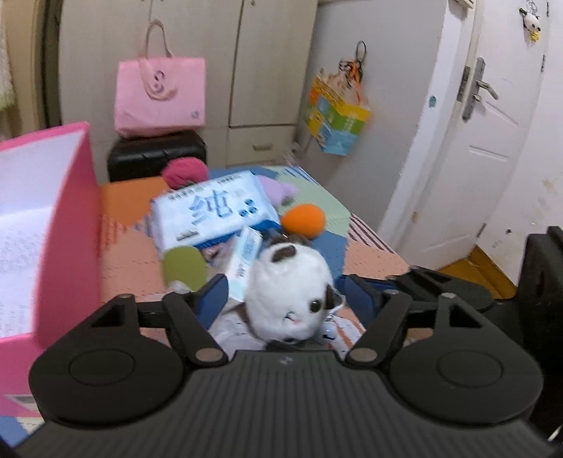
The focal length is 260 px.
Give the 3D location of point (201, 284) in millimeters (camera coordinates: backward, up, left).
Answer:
(-204, -56, 68)

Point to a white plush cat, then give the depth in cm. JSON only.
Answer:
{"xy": [289, 292], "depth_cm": 16.5}

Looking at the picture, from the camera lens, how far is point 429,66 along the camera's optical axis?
1.842 ft

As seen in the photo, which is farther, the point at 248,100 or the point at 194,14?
the point at 248,100

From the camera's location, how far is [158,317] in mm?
86

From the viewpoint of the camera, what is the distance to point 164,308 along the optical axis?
0.288ft

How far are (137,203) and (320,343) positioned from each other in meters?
0.28

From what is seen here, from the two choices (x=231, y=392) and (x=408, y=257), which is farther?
(x=408, y=257)

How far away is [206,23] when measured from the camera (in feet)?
2.45

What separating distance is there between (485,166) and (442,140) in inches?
15.78

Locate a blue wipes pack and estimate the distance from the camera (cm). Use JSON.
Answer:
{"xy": [214, 211], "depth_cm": 25.5}

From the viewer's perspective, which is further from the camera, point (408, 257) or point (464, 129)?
point (408, 257)

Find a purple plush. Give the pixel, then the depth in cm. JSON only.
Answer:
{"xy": [277, 190], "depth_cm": 32.2}

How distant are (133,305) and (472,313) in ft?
0.40

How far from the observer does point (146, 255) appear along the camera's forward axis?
0.794 ft

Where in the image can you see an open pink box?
(46, 218)

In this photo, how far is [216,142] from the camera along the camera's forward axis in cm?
107.3

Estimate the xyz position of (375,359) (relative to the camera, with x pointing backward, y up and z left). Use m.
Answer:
(-0.057, -0.036, -0.023)

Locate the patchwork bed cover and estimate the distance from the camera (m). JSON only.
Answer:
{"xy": [372, 260], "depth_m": 0.296}

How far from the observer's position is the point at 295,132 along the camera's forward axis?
1258 mm

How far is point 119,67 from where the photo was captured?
0.65 m

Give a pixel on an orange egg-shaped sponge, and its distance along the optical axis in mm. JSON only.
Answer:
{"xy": [304, 220], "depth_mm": 288}

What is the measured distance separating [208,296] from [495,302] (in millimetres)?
187
